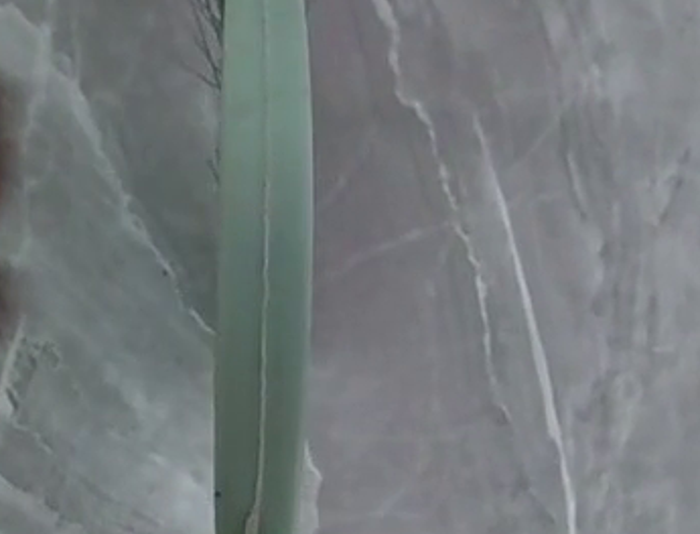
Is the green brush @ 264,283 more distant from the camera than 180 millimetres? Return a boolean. false
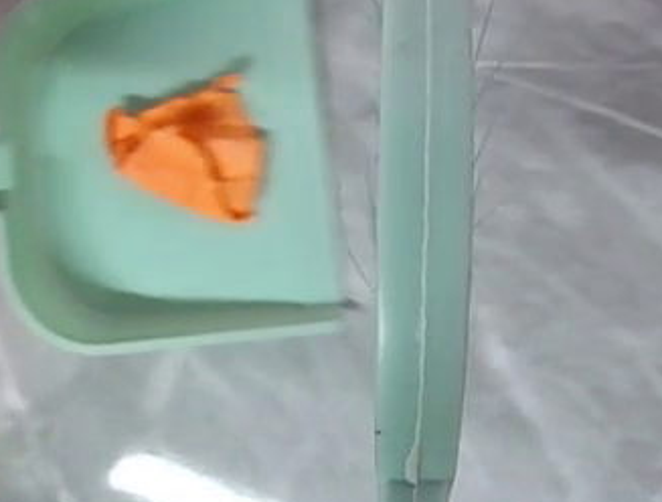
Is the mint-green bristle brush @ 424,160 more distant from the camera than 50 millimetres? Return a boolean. true
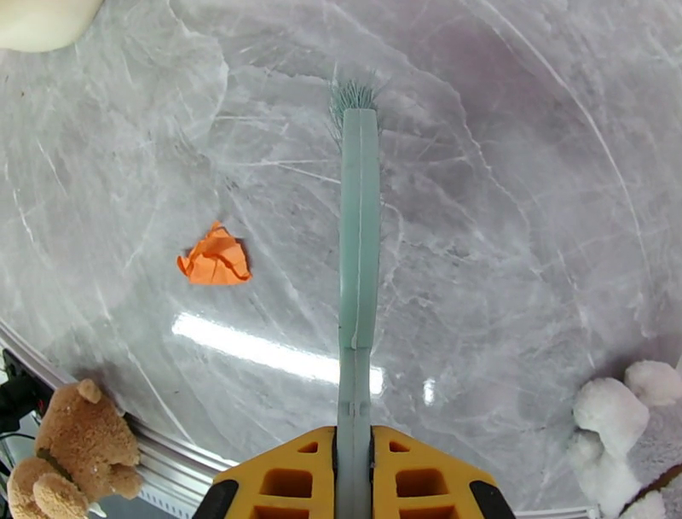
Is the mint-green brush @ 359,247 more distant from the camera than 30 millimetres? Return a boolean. true
